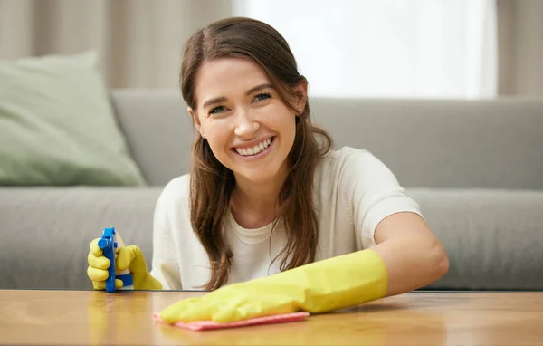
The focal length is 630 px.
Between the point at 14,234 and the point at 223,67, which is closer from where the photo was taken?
the point at 223,67

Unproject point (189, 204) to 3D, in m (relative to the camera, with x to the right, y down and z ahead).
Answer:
(-0.18, 0.07, 1.42)

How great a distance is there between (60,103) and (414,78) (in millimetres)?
1792

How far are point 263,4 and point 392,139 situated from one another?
1294 mm

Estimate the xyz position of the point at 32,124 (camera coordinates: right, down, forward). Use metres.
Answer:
(-0.79, -0.16, 2.08)

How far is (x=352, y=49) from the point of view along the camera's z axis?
320cm

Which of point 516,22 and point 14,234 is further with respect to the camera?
point 516,22

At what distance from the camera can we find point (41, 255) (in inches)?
62.7

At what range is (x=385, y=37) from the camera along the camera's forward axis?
320 cm

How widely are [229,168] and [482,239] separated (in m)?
0.68

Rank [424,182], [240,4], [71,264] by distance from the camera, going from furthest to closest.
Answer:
[240,4]
[424,182]
[71,264]

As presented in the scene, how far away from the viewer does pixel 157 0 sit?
3154mm

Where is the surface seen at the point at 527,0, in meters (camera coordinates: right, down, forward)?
(1.31, -0.88, 3.23)

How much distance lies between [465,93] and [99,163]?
6.40 feet

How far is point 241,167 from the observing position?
1.26 meters

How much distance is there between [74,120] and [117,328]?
1.58m

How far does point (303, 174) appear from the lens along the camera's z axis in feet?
4.44

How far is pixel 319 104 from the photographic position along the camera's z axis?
2.28 meters

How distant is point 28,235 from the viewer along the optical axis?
1.62 metres

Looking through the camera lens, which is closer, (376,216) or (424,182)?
(376,216)

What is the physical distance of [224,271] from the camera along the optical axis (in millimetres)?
1329

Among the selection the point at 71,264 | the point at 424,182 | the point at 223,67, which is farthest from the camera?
the point at 424,182

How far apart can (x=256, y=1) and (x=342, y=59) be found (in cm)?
53
